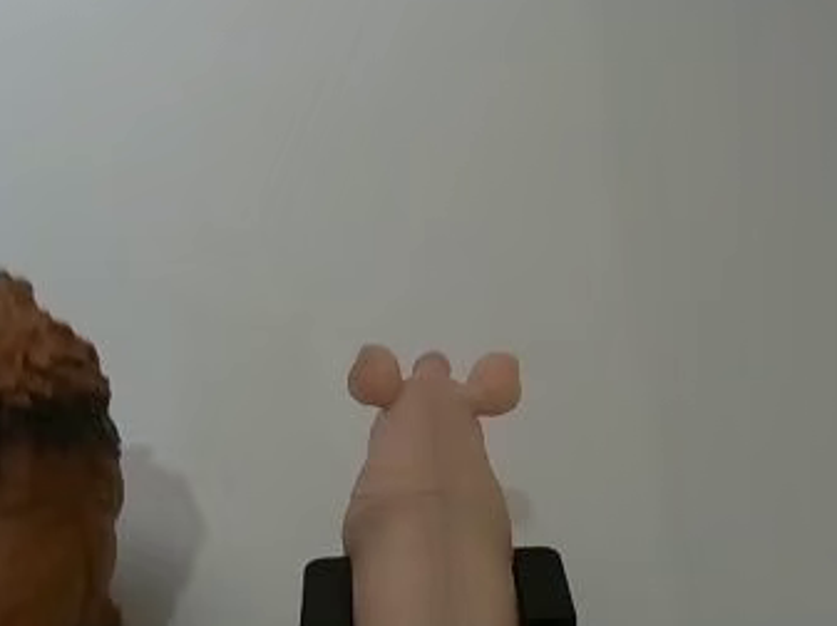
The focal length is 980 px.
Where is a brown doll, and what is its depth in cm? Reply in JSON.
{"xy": [13, 567], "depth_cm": 15.3}
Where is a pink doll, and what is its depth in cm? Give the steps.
Location: (428, 493)
Opposite edges: (354, 570), (510, 567)
Size in the image = √((510 − 354)² + (570 − 567)²) = 156 px
Physical size ≈ 2.5 cm
Depth = focal length × physical size / size in the image = 980 × 2.5 / 156 = 15.7 cm
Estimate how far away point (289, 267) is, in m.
0.259
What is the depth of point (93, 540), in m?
0.165
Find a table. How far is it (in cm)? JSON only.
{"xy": [808, 242], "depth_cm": 27.8}
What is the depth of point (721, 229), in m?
0.278
